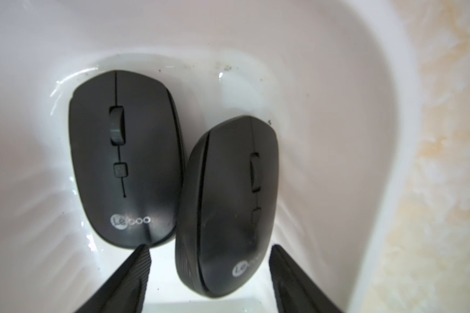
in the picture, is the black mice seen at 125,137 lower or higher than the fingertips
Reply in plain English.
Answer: In the picture, the black mice seen at 125,137 appears higher than the fingertips.
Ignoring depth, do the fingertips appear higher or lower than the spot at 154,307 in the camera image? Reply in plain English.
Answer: In the camera image, the fingertips appear higher than the spot at 154,307.
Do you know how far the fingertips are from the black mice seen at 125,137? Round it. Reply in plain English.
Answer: Straight-line range from the fingertips to the black mice seen at 125,137: 7 cm.
